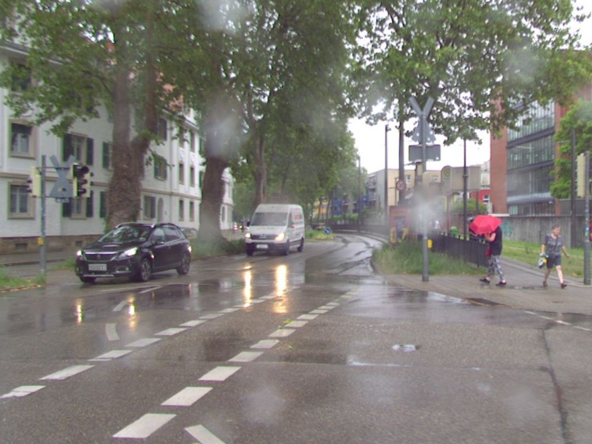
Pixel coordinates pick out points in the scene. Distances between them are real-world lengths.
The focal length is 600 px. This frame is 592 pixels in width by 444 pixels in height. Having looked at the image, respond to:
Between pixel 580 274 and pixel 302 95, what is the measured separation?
18.5 meters

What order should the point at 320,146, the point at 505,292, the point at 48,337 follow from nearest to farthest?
the point at 505,292 < the point at 48,337 < the point at 320,146

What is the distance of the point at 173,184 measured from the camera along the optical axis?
163ft

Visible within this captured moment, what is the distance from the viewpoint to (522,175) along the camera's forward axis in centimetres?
6332

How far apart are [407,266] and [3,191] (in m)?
21.8

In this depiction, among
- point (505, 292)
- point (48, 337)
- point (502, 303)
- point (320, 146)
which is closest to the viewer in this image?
point (502, 303)

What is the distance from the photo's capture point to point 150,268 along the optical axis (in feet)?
54.6

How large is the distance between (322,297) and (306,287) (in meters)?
2.30

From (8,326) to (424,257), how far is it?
13.0 metres

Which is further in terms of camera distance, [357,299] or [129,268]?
[129,268]

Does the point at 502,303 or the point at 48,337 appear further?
the point at 48,337

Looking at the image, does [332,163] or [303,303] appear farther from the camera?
[332,163]

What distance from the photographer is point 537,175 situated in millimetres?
59737

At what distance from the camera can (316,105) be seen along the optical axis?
26.1 m

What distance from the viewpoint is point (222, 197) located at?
30.6 meters

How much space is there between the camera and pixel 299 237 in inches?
1289

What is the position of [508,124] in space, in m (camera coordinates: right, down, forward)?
(8.27, -3.70, 22.47)

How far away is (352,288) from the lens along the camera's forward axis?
14591mm

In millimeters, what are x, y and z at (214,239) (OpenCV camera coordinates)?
(-3792, 840, 30113)

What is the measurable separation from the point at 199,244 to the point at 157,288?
47.5ft

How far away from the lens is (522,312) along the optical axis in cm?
1082

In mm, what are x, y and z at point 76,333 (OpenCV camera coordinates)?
(-12126, 6083, 36286)

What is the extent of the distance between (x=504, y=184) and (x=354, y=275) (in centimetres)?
5482
